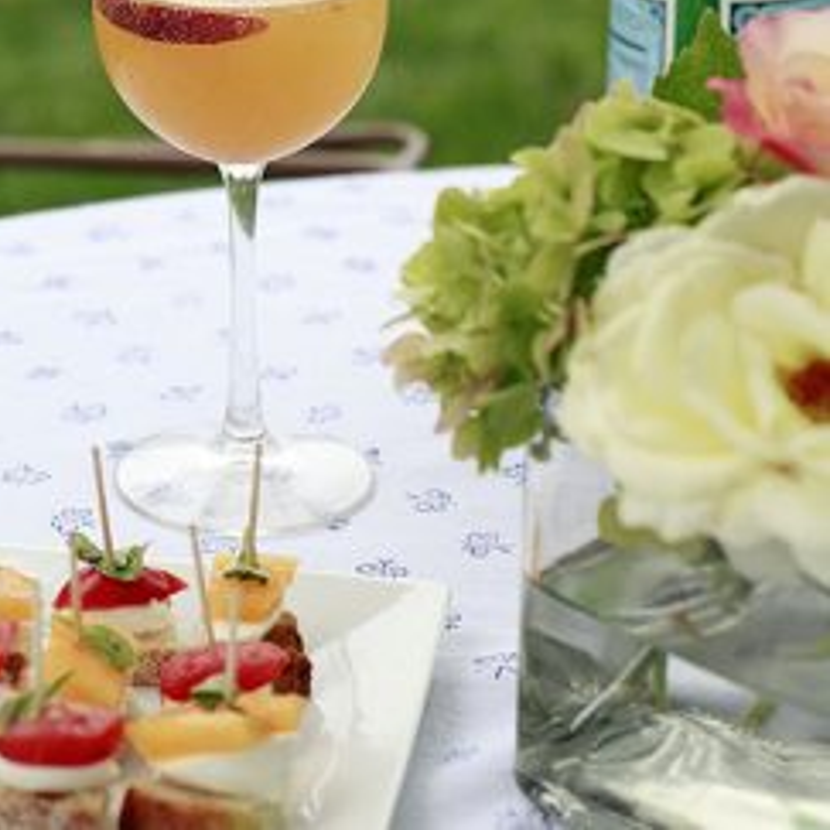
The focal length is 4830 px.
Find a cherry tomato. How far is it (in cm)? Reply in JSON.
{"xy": [46, 729], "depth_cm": 114.2}
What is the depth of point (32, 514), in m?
1.348
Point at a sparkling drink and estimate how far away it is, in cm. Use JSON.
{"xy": [240, 35], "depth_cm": 136.4}
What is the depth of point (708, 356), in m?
1.063
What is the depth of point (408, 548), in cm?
133.6
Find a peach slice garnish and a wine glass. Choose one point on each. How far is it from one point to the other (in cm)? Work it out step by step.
Peach slice garnish: at (172, 18), depth ≈ 136.2 cm
Wine glass: at (237, 56), depth ≈ 136.7 cm
Gap in the image plane ≈ 2.1 cm
Depth gap = 136.7 - 136.2 = 0.5 cm
Total distance = sqrt(gap in the image plane^2 + depth gap^2) = sqrt(2.1^2 + 0.5^2) = 2.2 cm
